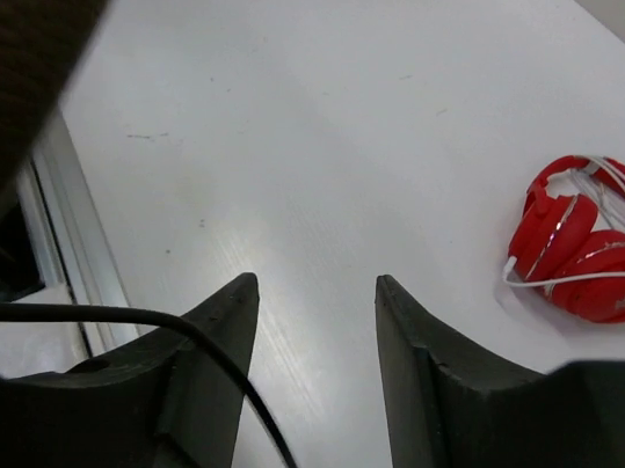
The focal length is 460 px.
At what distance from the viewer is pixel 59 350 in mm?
366

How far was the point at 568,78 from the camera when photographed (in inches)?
21.83

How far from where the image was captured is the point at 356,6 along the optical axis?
23.55 inches

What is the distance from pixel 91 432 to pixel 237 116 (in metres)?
0.471

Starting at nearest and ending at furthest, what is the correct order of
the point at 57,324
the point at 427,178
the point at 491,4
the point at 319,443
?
the point at 319,443
the point at 57,324
the point at 427,178
the point at 491,4

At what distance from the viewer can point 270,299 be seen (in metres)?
0.400

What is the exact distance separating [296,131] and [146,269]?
0.208 meters

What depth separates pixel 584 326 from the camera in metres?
0.399

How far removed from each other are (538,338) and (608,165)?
199 millimetres

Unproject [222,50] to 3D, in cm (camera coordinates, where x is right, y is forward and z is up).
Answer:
(-10.8, 54.5, 22.0)

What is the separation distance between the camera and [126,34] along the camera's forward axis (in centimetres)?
55.0

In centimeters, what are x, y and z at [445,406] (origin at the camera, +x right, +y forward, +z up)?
(1.8, 6.0, -2.3)

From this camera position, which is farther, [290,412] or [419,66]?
[419,66]

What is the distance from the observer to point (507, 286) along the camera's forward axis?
1.360ft

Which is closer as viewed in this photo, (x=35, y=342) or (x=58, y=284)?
(x=35, y=342)

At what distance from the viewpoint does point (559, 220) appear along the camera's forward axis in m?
0.364

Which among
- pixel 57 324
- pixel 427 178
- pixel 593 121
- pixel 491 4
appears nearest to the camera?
pixel 57 324

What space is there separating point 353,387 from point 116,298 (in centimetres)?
21.3

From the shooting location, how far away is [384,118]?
1.656 ft

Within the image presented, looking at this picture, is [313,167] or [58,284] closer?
[58,284]

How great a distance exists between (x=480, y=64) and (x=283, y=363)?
437mm

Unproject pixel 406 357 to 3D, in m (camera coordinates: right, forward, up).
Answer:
(0.019, 0.090, -0.024)

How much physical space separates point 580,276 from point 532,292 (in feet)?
0.217
